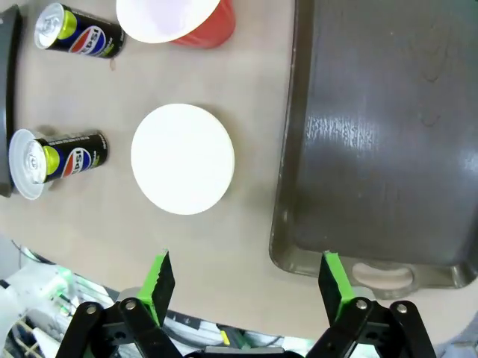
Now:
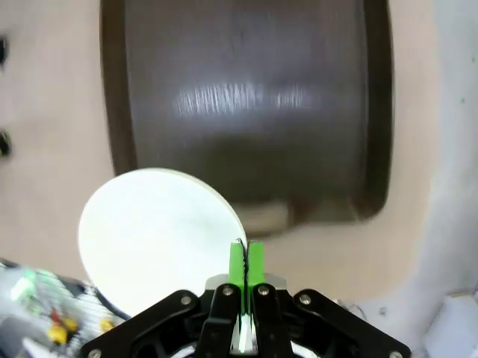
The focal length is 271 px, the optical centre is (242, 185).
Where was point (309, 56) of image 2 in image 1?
[460, 152]
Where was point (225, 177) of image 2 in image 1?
[370, 241]
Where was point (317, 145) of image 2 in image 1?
[445, 225]
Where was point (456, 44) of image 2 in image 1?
out of view
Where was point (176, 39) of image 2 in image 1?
[363, 104]
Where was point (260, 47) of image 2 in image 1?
[430, 135]
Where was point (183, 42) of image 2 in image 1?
[369, 109]
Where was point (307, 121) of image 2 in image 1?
[444, 204]
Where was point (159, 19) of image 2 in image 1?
[349, 76]
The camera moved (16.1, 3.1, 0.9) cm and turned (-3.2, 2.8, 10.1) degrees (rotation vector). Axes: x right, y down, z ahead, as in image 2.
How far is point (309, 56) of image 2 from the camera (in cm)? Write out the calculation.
Same point in image 1: (460, 152)
Lens distortion: too large to triangulate
Depth by eye ≈ 23.6 cm
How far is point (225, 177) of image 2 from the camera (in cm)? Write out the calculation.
Same point in image 1: (370, 241)
Lens distortion: too large to triangulate
Depth by eye ≈ 28.9 cm
